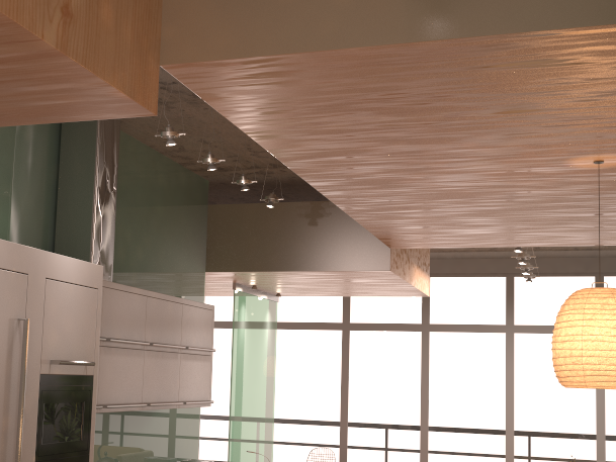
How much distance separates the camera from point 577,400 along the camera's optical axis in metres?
10.7

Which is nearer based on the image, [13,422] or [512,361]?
[13,422]

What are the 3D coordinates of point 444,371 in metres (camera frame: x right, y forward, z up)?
(1.69, 11.13, -1.75)

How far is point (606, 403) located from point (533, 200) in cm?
630

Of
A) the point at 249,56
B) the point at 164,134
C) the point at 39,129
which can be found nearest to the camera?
the point at 249,56

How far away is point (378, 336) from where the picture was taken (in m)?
11.4

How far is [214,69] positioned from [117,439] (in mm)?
3574

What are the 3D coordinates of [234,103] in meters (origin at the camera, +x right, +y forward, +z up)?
(-0.28, 3.42, 0.48)

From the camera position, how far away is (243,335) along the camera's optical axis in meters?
8.41

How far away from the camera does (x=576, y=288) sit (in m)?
10.9

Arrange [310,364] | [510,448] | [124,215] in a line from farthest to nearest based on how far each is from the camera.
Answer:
[310,364]
[510,448]
[124,215]

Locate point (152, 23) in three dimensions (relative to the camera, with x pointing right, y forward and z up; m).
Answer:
(-0.52, 2.97, 0.69)

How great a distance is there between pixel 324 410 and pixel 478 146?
26.2 ft

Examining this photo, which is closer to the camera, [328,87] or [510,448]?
[328,87]

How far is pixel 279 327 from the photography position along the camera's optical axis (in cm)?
1179

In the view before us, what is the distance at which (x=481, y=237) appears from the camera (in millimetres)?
6384

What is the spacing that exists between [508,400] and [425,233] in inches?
208

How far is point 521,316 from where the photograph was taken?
1100 centimetres

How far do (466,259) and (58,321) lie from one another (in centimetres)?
795

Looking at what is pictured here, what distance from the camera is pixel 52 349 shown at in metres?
3.86

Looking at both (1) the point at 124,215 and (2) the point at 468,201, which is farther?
(1) the point at 124,215

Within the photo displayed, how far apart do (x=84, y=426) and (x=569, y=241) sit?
12.6ft

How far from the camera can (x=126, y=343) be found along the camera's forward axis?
16.9 ft
